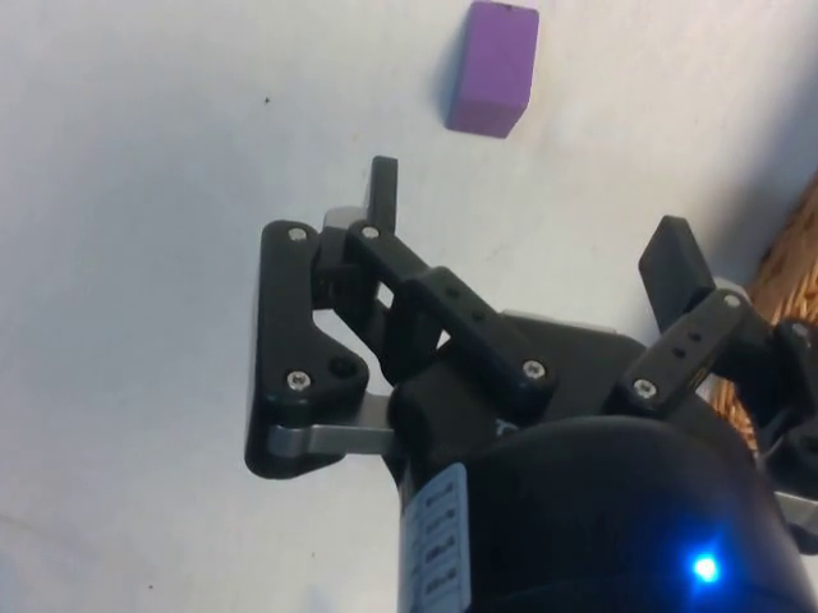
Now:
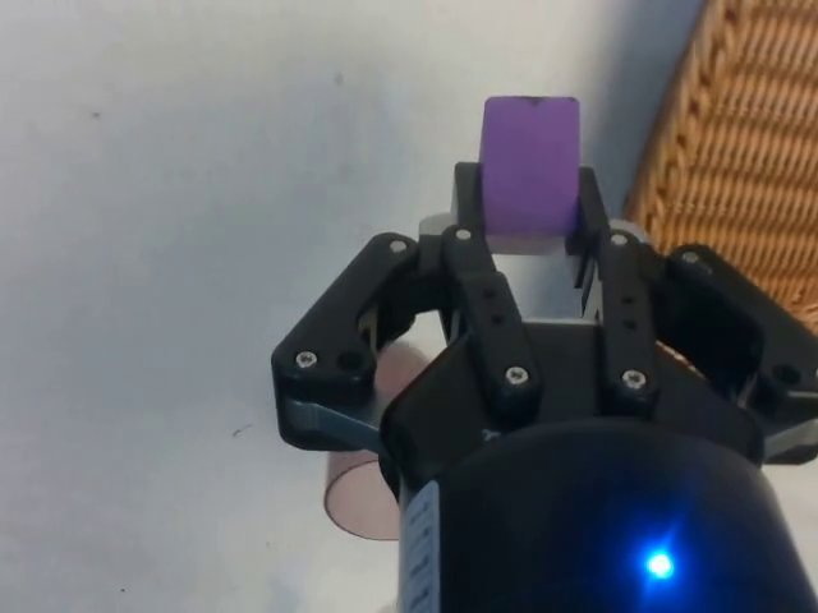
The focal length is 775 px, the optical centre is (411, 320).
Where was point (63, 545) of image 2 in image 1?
[103, 533]
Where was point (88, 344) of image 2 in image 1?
[193, 329]
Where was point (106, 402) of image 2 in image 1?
[193, 391]
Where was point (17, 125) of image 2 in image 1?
[186, 99]
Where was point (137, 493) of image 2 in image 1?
[196, 487]
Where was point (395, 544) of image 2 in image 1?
hidden
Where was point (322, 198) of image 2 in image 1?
[471, 213]
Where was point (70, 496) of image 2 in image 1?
[127, 482]
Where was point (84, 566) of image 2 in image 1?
[119, 556]
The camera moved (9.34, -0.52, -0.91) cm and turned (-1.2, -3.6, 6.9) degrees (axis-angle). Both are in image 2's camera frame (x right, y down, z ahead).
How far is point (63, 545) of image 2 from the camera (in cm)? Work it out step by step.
In image 1: (103, 533)
Lens distortion: small
Without the rotation = (103, 533) rotated by (1.2, 3.6, -6.9) degrees = (185, 543)
Disparity in x = 185 − 63 = 122 px
Pixels from centre = 185 − 411 = -226 px
Depth = (focal length × move right − pixels from centre × move ahead) ÷ disparity = (775 × 9.34 − (-226) × (-0.91)) ÷ 122 = (7238.5 − 205.66) ÷ 122 = 7032.84 ÷ 122 = 57.6 cm
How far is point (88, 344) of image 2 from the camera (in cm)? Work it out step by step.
In image 1: (193, 329)
Lens distortion: small
Without the rotation = (193, 329) rotated by (1.2, 3.6, -6.9) degrees = (246, 336)
Disparity in x = 246 − 88 = 158 px
Pixels from centre = 246 − 411 = -165 px
Depth = (focal length × move right − pixels from centre × move ahead) ÷ disparity = (775 × 9.34 − (-165) × (-0.91)) ÷ 158 = (7238.5 − 150.15) ÷ 158 = 7088.35 ÷ 158 = 44.9 cm
